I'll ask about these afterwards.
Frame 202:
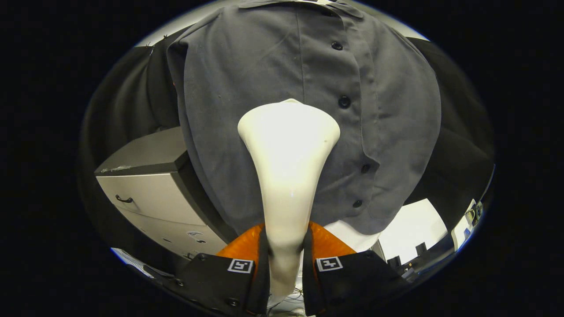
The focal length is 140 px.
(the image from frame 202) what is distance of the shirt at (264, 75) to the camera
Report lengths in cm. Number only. 13.4
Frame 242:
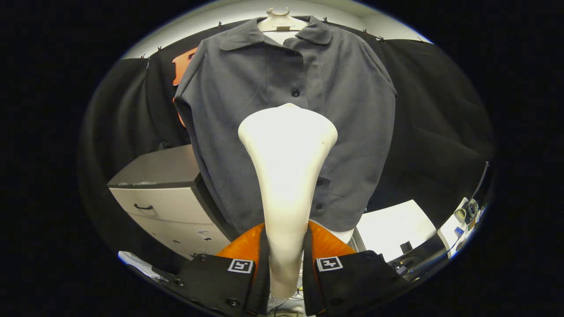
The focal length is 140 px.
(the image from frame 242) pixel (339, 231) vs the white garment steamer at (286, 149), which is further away pixel (339, 231)
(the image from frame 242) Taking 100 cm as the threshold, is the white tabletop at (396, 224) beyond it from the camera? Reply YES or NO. NO
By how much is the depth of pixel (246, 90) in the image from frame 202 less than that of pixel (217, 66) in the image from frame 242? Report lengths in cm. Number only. 4.5
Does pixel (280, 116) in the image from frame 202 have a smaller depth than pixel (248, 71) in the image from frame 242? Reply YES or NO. YES
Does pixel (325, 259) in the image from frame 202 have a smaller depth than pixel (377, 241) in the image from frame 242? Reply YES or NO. YES
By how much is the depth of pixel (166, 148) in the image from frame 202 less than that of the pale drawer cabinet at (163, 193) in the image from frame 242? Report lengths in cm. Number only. 5.8
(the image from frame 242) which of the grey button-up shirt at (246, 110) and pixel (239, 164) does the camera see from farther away pixel (239, 164)
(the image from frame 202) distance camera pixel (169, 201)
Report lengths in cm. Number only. 18.9
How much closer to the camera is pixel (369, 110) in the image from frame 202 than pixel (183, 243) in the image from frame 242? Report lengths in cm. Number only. 26.9
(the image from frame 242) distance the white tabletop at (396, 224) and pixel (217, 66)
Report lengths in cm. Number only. 110.1
